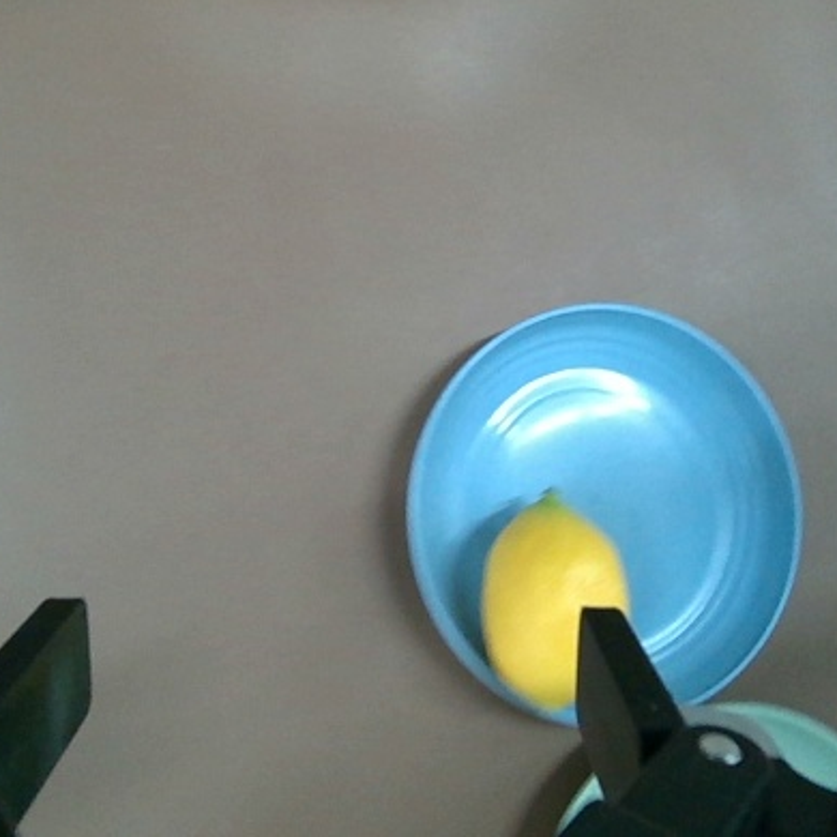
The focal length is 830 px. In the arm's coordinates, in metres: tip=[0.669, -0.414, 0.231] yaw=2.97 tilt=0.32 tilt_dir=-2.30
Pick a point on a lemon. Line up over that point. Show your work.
Lemon: at (554, 567)
Spot straight below the gripper: (281, 554)
Error right in the image ≈ 0.113 m
Error up in the image ≈ -0.005 m
Image right, in the arm's axes = (cos(yaw), sin(yaw)) = (cos(2.97), sin(2.97)) = (-0.985, 0.171)
Image up, in the arm's axes = (-sin(yaw), cos(yaw)) = (-0.171, -0.985)
Move = error right · image right + error up · image up = 0.113 · (-0.985, 0.171) + (-0.005) · (-0.171, -0.985) = (-0.110, 0.024) m
Target = tip + move = (0.669, -0.414) + (-0.110, 0.024) = (0.559, -0.390) m
Distance to move = √((-0.110)² + 0.024²) = 0.113 m
Lined up before the move (within 0.02 m)? 0.113 ≥ 0.02, so no
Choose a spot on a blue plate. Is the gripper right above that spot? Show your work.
Blue plate: at (617, 406)
Spot straight below the gripper: (281, 554)
Error right in the image ≈ 0.170 m
Error up in the image ≈ 0.069 m
Image right, in the arm's axes = (cos(yaw), sin(yaw)) = (cos(2.97), sin(2.97)) = (-0.985, 0.171)
Image up, in the arm's axes = (-sin(yaw), cos(yaw)) = (-0.171, -0.985)
Move = error right · image right + error up · image up = 0.170 · (-0.985, 0.171) + 0.069 · (-0.171, -0.985) = (-0.179, -0.039) m
Target = tip + move = (0.669, -0.414) + (-0.179, -0.039) = (0.490, -0.453) m
Distance to move = √((-0.179)² + (-0.039)²) = 0.183 m
Lined up (within 0.02 m)? 0.183 ≥ 0.02, so no
